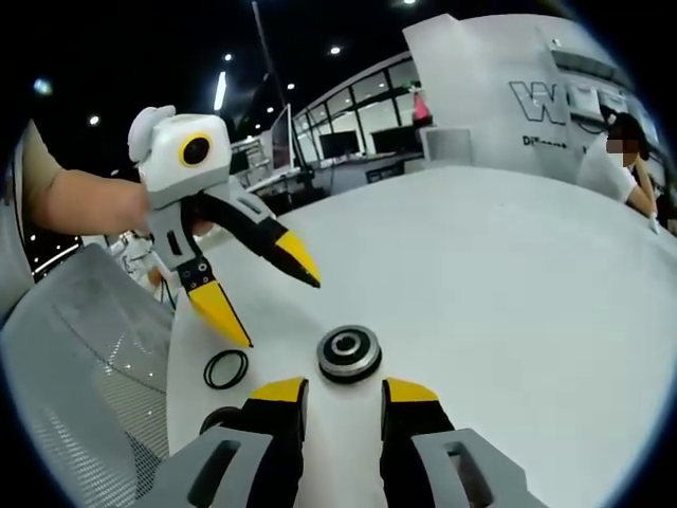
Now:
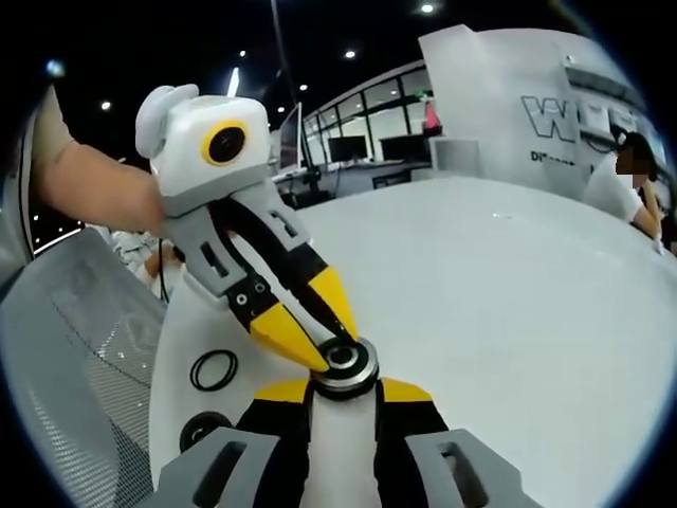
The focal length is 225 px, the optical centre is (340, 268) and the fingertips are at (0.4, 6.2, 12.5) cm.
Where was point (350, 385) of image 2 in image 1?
[354, 369]
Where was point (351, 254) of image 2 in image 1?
[347, 250]
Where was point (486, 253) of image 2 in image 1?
[478, 241]
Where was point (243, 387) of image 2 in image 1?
[255, 382]
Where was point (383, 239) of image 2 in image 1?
[377, 233]
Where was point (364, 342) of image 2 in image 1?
[365, 330]
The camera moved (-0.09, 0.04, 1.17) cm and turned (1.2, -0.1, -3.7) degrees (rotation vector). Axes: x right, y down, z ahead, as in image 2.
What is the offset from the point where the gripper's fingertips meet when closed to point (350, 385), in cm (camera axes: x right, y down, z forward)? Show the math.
Match in image 1: (354, 369)
Lens distortion: small
Without the rotation = (354, 369) rotated by (-1.2, 0.1, 3.7) degrees = (348, 375)
Shift in y = 375 - 385 = -10 px
Pixels from centre = 375 - 268 = 107 px
Depth = (focal length × move down - pixels from centre × move ahead) / shift = (225 × 0.04 - 107 × 1.17) / (-10) = (9 - 125.19) / (-10) = -116.19 / (-10) = 11.6 cm
Right of the camera ≈ 0.6 cm
Down from the camera ≈ 6.6 cm
From the fingertips = (right, down, depth) - fingertips = (0.6, 6.6, 11.6) - (0.4, 6.2, 12.5) = (0.2, 0.4, -0.9) cm
Between the fingers? yes
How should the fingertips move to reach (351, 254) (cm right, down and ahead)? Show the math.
Match in image 1: (347, 250)
Lens distortion: small
Without the rotation = (347, 250) rotated by (-1.2, 0.1, 3.7) degrees = (348, 255)
Shift in x = 348 - 351 = -3 px, too small to triangulate
Estimated depth ≈ 29.8 cm
Right of the camera = (x - centre x) × depth / focal length = (351 - 340) × 29.8 / 225 = 1.5 cm
Down from the camera = (y - centre y) × depth / focal length = (254 - 268) × 29.8 / 225 = -1.9 cm
From the fingertips = (right, down, depth) - fingertips = (1.5, -1.9, 29.8) - (0.4, 6.2, 12.5) = (1.1, -8.1, 17.3) cm
Between the fingers? no
